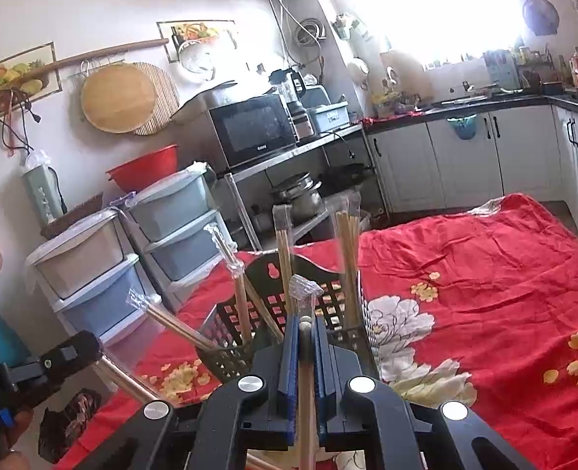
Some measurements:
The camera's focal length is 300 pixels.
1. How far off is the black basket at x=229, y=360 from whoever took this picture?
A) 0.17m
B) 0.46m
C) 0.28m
C
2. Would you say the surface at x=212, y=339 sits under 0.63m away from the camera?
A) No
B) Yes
B
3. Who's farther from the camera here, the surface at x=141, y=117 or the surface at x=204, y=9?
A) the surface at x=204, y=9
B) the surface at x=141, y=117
A
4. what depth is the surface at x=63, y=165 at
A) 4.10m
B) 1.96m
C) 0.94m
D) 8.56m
C
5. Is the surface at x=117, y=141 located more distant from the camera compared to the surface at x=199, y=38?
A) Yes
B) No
B
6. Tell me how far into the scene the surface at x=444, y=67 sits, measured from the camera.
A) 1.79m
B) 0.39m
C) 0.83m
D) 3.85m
A
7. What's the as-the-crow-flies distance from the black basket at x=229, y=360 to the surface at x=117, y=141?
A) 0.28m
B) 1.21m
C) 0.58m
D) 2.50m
B
